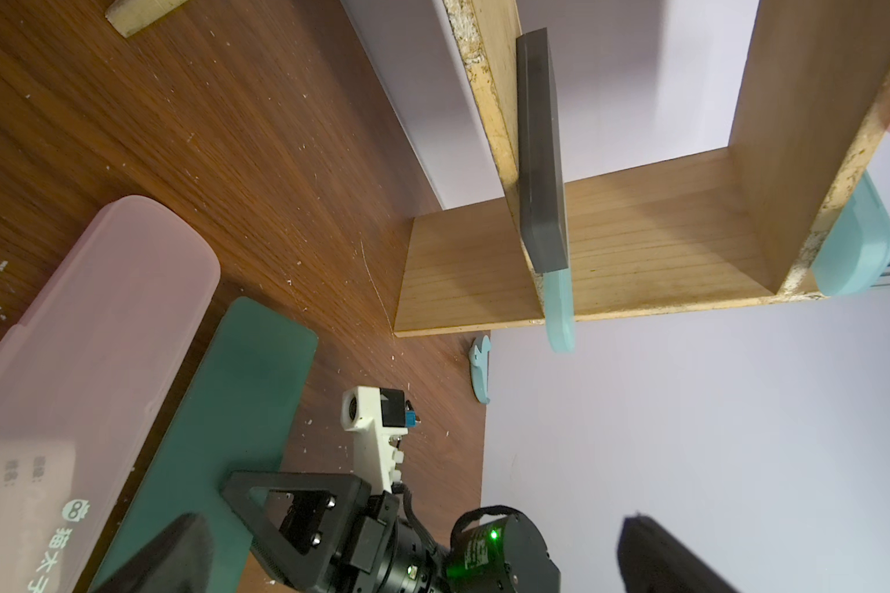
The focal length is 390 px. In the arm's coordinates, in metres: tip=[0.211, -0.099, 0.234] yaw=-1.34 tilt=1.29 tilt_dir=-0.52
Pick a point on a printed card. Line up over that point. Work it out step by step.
Printed card: pixel (14, 491)
Going straight down, the gripper lands at: (1, 487)
Error right in the image ≈ 0.005 m
Error up in the image ≈ -0.001 m
Image right, in the arm's axes = (cos(yaw), sin(yaw)) = (cos(-1.34), sin(-1.34)) = (0.229, -0.973)
Image up, in the arm's axes = (-sin(yaw), cos(yaw)) = (0.973, 0.229)
Move = error right * image right + error up * image up = 0.005 * (0.229, -0.973) + (-0.001) * (0.973, 0.229) = (0.000, -0.005) m
Target = tip + move = (0.211, -0.099) + (0.000, -0.005) = (0.211, -0.104) m
Length of the move = sqrt(0.000^2 + (-0.005)^2) = 0.005 m
Lined up already (within 0.02 m)? 0.005 < 0.02, so yes
